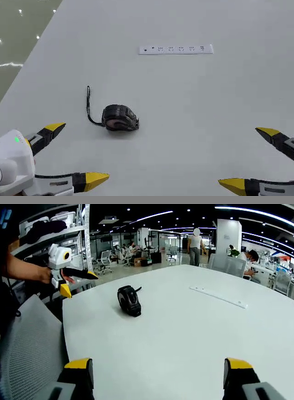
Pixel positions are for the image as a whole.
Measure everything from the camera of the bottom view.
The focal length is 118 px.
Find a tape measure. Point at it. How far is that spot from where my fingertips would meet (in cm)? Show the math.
Where the fingertips would meet: at (163, 359), depth ≈ 12.5 cm
Tape measure: at (130, 300), depth ≈ 35.1 cm
Ahead = object depth - fingertip depth = 35.1 - 12.5 = 22.6 cm
Right of the fingertips ≈ -9.2 cm
Down from the fingertips ≈ -7.4 cm
Straight-line distance = √(ahead² + right² + down²) = √(22.6² + (-9.2)² + (-7.4)²) = 25.5 cm
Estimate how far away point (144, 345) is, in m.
0.266
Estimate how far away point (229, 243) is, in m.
4.446
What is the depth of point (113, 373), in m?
0.196
